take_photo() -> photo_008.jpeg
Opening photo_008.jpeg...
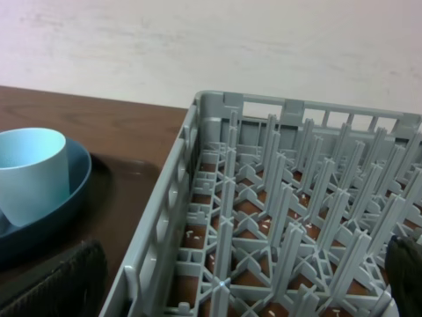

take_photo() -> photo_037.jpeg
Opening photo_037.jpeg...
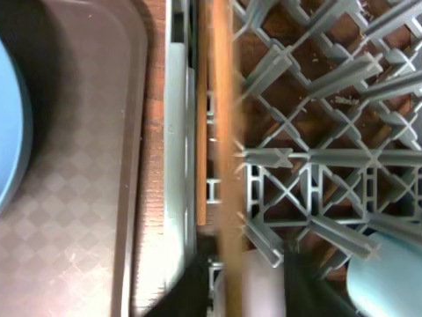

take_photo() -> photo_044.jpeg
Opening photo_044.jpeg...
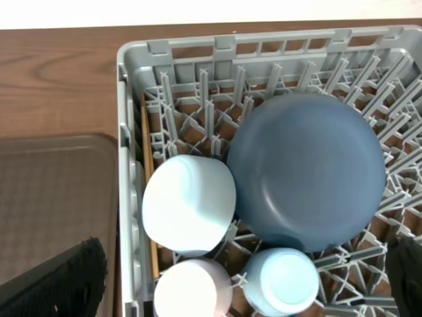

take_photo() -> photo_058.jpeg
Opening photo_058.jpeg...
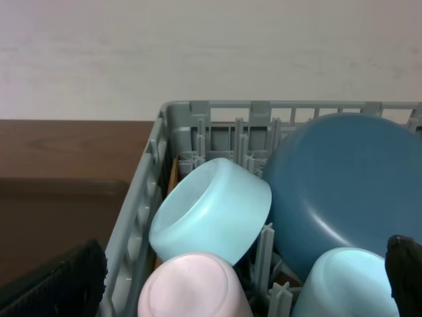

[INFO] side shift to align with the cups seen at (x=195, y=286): left by 24 mm
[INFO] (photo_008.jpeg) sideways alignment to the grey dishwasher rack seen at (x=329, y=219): right by 93 mm
